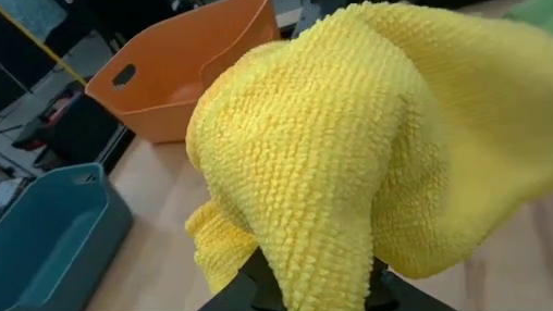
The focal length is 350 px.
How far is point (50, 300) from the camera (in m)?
0.341
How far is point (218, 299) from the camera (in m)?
0.064
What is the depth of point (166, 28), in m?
0.575
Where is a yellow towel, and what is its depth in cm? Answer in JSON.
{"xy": [385, 127], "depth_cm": 7.1}
